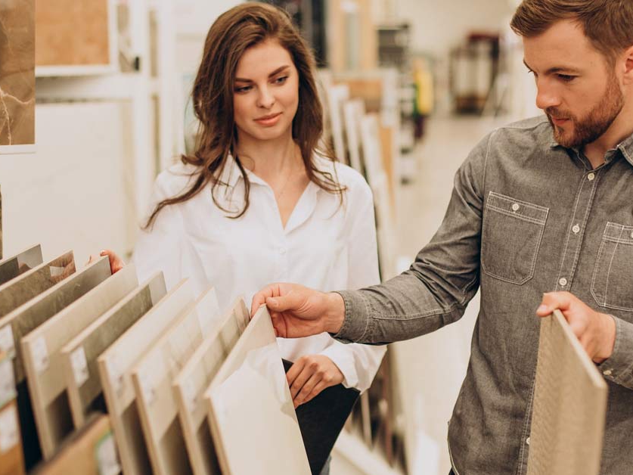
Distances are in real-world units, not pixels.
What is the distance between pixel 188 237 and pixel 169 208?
0.09m

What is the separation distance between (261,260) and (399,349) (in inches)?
93.3

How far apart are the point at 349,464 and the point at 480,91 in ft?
75.0

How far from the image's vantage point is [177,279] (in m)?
2.00

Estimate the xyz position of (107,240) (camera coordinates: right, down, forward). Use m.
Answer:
(-0.71, 0.01, 2.72)

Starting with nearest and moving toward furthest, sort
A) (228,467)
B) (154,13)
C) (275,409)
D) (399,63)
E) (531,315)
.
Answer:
1. (228,467)
2. (275,409)
3. (531,315)
4. (154,13)
5. (399,63)

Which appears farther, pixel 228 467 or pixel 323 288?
pixel 323 288

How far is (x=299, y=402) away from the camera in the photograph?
1.64 m

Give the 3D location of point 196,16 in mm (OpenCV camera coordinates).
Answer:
(-618, -1137, 4102)

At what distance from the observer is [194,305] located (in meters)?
1.20

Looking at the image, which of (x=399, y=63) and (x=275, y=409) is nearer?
(x=275, y=409)

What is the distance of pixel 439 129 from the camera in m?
19.9

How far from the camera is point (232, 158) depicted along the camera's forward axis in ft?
6.66

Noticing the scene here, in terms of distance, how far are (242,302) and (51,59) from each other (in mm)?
1332

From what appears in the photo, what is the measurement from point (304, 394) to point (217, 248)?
0.48 m

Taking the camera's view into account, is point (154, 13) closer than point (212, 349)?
No

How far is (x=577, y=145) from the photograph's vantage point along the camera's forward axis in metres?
1.52

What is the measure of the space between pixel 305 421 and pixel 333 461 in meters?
1.82

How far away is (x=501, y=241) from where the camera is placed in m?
1.61

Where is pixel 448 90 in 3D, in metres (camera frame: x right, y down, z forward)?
(4.15, -4.63, 25.08)

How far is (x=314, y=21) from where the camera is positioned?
8.55 metres

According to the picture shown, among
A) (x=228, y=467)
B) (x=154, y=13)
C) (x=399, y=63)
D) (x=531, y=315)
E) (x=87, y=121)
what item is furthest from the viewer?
(x=399, y=63)

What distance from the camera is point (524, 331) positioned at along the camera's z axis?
157cm
